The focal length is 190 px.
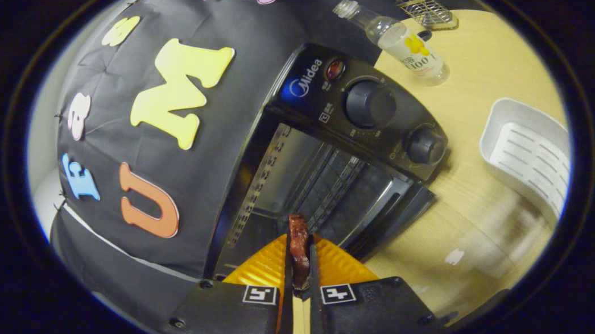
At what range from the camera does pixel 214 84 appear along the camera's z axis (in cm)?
43.7

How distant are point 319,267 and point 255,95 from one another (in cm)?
49.1

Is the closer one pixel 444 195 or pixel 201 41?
pixel 444 195

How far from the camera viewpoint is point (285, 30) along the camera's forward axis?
38.9 cm

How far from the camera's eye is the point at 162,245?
612mm

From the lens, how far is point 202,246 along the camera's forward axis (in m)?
0.627

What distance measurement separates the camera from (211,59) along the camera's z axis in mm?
403

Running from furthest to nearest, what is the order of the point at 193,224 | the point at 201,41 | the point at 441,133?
1. the point at 193,224
2. the point at 201,41
3. the point at 441,133

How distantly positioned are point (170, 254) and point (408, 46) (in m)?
1.133

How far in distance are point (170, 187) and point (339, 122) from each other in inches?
24.79

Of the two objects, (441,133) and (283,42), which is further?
(283,42)

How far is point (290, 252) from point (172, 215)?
0.676 meters

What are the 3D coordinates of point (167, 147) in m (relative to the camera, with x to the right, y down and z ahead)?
(-0.418, -0.069, 0.476)

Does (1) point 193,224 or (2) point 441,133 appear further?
(1) point 193,224

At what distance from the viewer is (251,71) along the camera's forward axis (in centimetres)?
43.3

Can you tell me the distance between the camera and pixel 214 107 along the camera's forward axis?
463 millimetres

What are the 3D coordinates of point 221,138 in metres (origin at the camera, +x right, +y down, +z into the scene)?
(-0.223, -0.094, 0.498)

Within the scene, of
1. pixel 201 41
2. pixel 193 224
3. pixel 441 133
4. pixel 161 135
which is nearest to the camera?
pixel 441 133

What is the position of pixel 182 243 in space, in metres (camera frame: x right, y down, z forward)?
(-0.500, 0.385, 0.617)

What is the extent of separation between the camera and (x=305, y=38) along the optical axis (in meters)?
0.407

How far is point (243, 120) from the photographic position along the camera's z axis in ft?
1.596

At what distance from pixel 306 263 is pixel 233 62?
0.549 meters

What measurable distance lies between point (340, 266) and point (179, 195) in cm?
62.7
